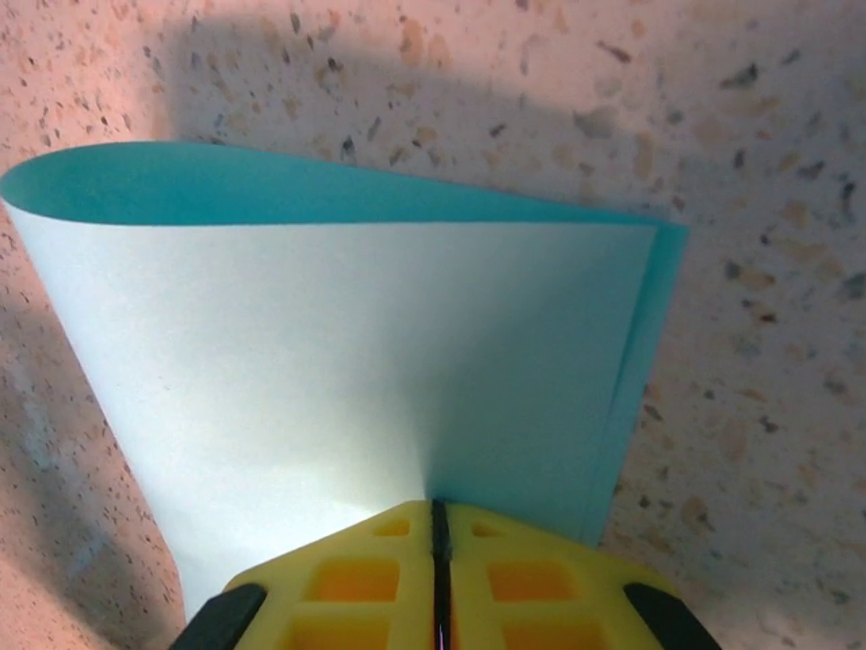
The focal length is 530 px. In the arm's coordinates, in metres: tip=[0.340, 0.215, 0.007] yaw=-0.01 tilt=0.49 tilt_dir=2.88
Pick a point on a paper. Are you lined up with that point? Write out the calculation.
Paper: pixel (317, 345)
Spot straight below the gripper: (443, 526)
Error right in the image ≈ -0.017 m
Error up in the image ≈ 0.034 m
Image right, in the arm's axes = (cos(yaw), sin(yaw)) = (cos(-0.01), sin(-0.01)) = (1.000, -0.010)
Image up, in the arm's axes = (-sin(yaw), cos(yaw)) = (0.010, 1.000)
Move = error right × image right + error up × image up = -0.017 × (1.000, -0.010) + 0.034 × (0.010, 1.000) = (-0.017, 0.034) m
New position = tip + move = (0.340, 0.215) + (-0.017, 0.034) = (0.323, 0.249) m
Length of the move = √((-0.017)² + 0.034²) = 0.038 m
Lined up (within 0.02 m)? 0.038 ≥ 0.02, so no
